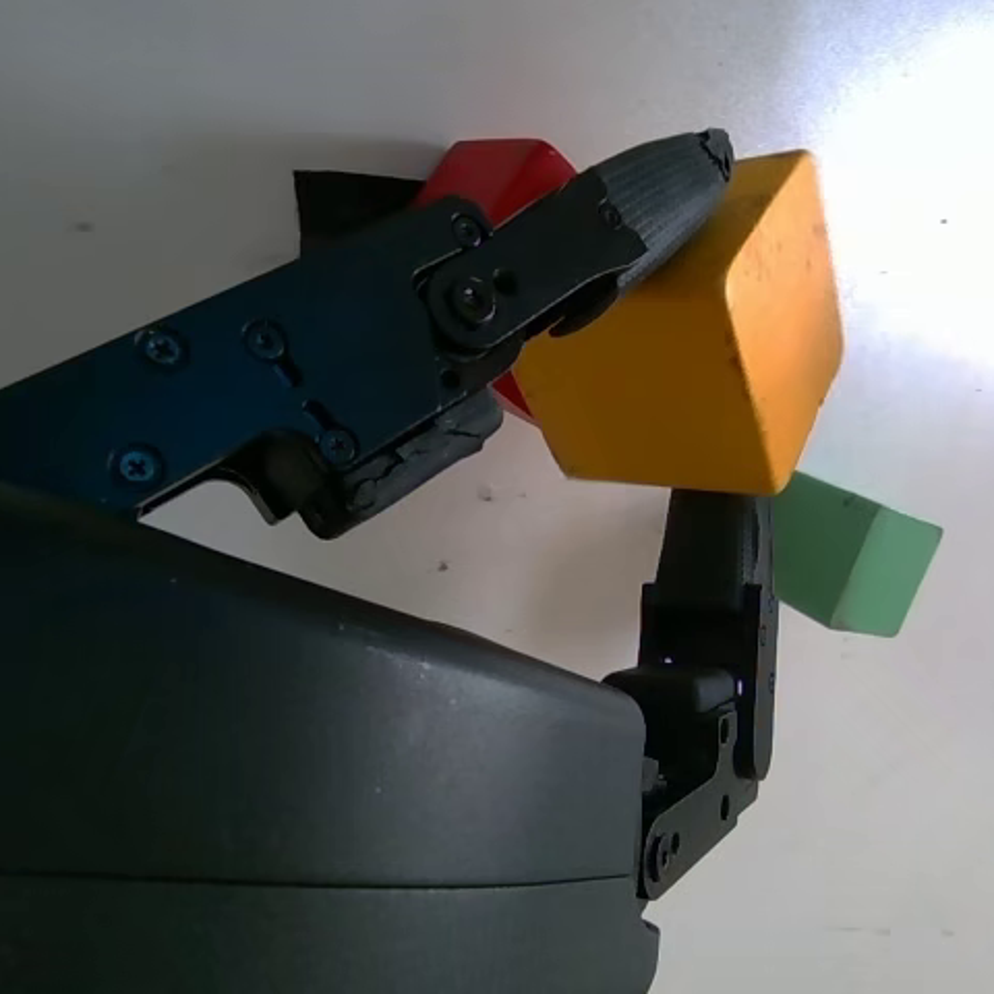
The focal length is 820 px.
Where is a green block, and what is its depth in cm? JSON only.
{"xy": [852, 558], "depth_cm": 26.4}
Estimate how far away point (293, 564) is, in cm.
21.3
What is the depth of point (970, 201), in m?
0.310
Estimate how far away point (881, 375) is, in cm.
31.0
